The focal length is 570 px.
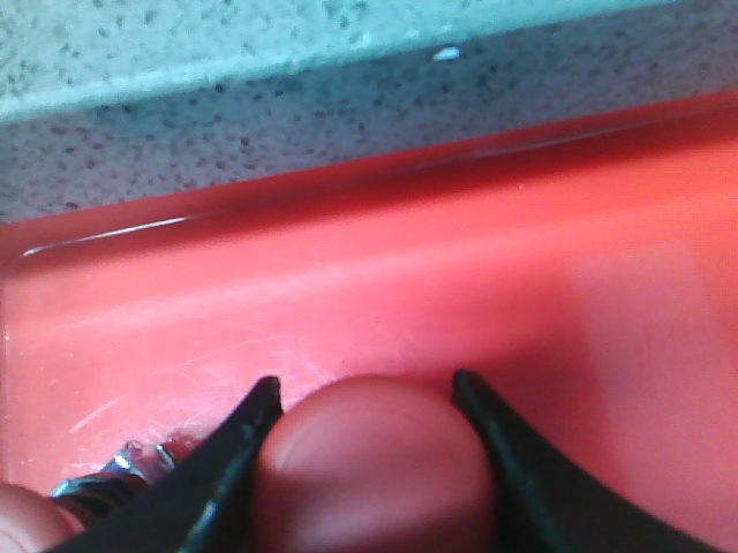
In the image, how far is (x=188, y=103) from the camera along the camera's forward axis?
0.332 feet

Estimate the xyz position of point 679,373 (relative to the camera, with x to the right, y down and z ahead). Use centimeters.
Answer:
(9.1, 3.2, 16.6)

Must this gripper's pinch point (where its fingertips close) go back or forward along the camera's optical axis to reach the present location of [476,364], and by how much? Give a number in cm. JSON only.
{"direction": "forward", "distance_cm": 5.4}

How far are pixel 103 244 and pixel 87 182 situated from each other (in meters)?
0.073

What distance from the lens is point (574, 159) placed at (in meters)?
0.187

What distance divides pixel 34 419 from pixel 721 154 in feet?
0.757

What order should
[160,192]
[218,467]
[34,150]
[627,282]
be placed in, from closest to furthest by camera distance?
[218,467], [34,150], [160,192], [627,282]

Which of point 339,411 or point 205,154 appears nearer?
point 339,411

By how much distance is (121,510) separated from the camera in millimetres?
70

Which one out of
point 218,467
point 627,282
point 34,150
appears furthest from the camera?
point 627,282

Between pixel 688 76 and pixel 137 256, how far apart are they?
161 mm

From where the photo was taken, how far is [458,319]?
0.175 meters

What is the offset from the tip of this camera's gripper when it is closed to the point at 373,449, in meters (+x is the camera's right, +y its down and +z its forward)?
(-0.002, -0.005, -0.035)

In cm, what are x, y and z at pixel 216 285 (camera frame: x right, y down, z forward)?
(-4.8, 0.7, 18.2)

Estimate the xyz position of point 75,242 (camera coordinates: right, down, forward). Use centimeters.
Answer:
(-9.5, -0.7, 18.7)

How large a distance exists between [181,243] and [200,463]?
117 millimetres

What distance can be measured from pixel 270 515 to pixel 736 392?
0.145m

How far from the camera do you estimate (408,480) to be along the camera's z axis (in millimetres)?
80

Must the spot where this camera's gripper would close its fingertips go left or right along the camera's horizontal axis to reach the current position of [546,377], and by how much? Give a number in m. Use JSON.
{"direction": "right", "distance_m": 0.050}

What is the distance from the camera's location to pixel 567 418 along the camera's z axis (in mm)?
164

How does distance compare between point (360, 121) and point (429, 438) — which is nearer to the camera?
point (429, 438)

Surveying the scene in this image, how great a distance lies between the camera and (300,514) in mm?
78

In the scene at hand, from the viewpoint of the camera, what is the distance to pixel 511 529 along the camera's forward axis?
2.99 inches

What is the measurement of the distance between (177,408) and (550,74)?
137mm

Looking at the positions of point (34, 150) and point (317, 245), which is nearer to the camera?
point (34, 150)

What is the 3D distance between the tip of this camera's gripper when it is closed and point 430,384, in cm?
5.7

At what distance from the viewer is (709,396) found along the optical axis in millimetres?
163
